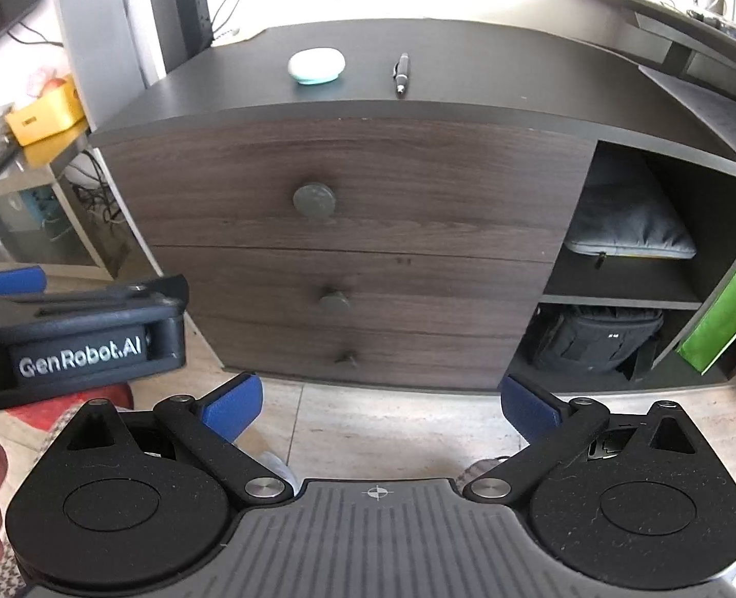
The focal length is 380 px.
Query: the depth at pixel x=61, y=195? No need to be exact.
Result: approx. 0.60 m
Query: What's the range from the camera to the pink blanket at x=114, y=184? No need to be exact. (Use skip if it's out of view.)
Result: skip
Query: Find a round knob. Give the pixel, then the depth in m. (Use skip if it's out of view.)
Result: x=313, y=200, 0.38 m
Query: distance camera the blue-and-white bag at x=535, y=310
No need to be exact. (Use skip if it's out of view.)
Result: skip
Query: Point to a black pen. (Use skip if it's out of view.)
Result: x=402, y=73
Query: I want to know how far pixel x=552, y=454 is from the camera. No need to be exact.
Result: approx. 0.07 m
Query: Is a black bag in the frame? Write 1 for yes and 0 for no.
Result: 1
